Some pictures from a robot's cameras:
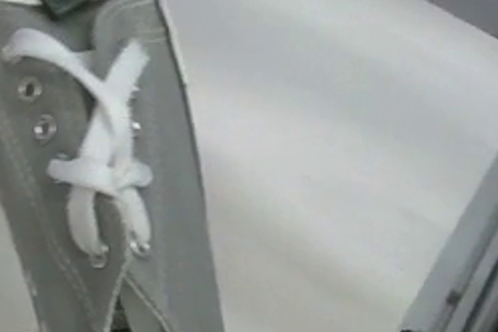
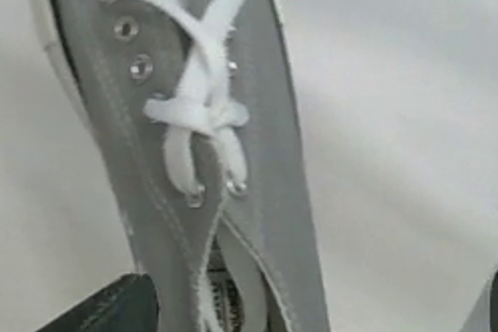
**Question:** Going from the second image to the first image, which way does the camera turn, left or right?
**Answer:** Right

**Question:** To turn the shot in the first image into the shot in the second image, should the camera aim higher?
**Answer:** No

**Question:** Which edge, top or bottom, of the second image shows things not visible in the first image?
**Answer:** Bottom

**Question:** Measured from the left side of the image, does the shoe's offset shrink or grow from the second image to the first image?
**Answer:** Shrink

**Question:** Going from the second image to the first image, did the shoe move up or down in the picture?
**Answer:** Down

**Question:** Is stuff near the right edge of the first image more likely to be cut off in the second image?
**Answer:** Yes

